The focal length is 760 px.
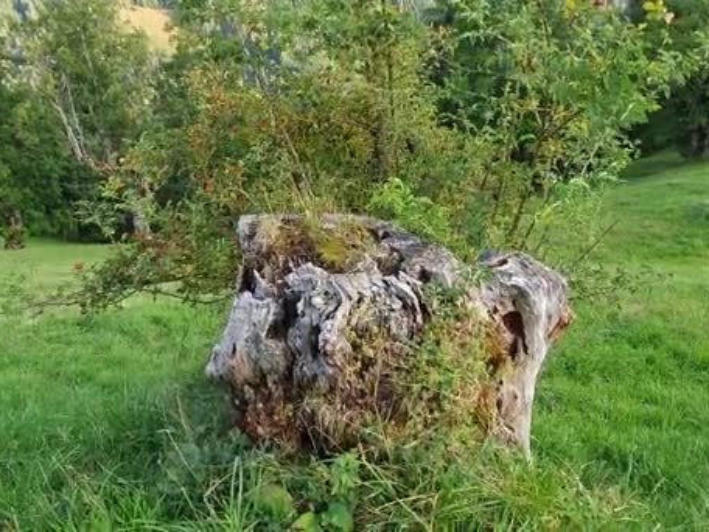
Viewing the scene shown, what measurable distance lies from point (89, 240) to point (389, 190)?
34141mm

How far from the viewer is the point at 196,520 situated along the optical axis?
2.91 metres

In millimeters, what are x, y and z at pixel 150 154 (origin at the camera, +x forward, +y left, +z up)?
(4652, 1228, 669)

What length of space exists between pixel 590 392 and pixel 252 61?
358 centimetres

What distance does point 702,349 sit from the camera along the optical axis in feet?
22.4

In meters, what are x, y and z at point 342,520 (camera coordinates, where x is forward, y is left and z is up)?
(2.72, 0.04, -0.91)

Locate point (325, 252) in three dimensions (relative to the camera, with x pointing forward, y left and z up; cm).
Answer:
(343, 13, 6)

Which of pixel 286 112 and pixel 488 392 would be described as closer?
pixel 488 392

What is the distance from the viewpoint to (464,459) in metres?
2.94

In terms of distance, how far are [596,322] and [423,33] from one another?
4.54 metres

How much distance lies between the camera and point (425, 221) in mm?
3586

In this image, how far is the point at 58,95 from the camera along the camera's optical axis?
1283 inches

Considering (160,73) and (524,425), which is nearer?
(524,425)

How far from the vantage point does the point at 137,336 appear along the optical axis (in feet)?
27.2

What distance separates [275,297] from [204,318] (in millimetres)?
5311

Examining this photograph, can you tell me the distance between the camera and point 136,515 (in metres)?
3.00

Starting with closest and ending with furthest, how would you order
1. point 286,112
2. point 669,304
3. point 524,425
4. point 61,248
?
1. point 524,425
2. point 286,112
3. point 669,304
4. point 61,248

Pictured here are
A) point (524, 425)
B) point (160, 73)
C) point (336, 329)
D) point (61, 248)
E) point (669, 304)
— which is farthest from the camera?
point (160, 73)

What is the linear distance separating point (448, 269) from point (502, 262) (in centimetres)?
35

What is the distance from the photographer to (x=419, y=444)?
2.93 metres

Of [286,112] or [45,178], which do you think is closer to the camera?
[286,112]

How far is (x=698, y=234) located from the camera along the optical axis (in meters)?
14.2

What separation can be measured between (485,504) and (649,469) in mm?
2083
